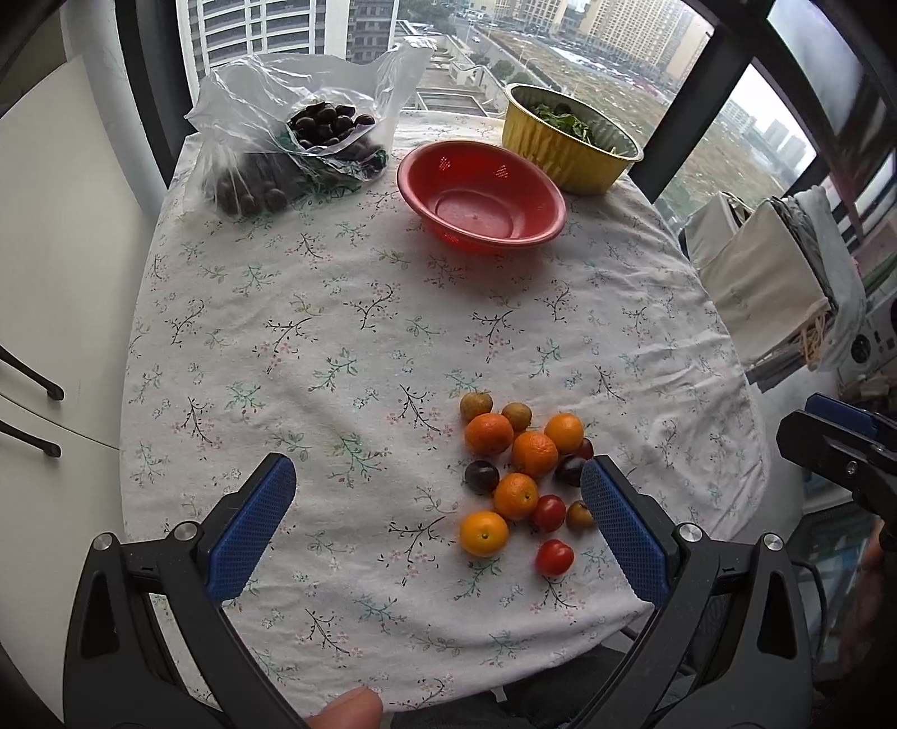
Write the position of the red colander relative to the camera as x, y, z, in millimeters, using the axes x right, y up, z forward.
(53, 217, 424)
